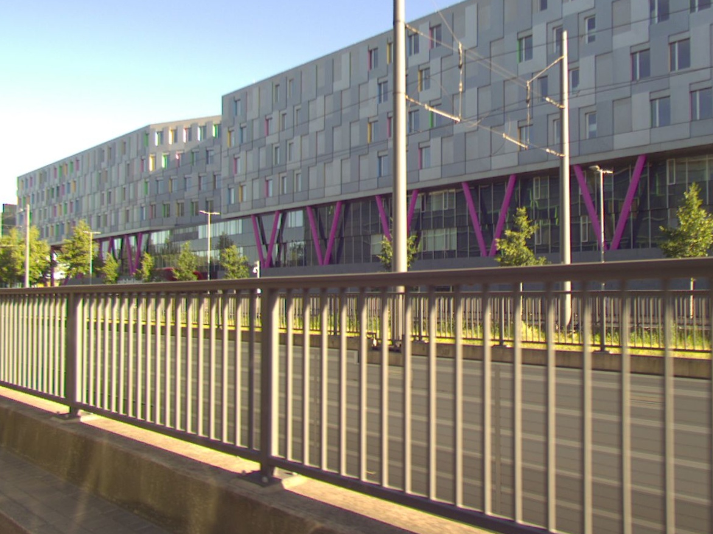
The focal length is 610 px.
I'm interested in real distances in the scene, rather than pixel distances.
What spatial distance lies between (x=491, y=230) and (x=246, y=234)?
36.5 m

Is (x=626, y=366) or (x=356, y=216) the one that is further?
(x=356, y=216)

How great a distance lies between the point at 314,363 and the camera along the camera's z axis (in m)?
14.4

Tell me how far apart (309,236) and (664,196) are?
124ft

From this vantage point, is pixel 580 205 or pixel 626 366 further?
pixel 580 205

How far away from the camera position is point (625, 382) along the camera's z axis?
9.17 m

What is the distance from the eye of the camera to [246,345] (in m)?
16.4

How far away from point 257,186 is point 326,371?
64777mm

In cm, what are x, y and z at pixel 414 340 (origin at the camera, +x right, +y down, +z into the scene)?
(130, 157, 1331)

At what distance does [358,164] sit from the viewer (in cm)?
6423

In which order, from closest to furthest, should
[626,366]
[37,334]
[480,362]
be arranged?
[37,334]
[626,366]
[480,362]

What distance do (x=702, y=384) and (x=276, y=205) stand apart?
6745 centimetres

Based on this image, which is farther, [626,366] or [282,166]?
[282,166]

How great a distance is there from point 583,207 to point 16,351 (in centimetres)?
4635

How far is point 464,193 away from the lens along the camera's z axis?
5493 centimetres

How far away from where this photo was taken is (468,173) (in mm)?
54314

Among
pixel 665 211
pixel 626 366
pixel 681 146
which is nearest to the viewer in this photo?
pixel 626 366

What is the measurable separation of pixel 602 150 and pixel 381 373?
39053 mm

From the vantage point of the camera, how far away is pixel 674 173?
4426 centimetres

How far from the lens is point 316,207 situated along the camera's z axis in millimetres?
68838

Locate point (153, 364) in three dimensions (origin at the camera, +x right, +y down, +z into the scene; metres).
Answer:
(-6.45, 3.01, 19.63)

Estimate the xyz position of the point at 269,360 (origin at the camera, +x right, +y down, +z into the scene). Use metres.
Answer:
(-2.21, 2.33, 15.64)

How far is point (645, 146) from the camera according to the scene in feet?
143
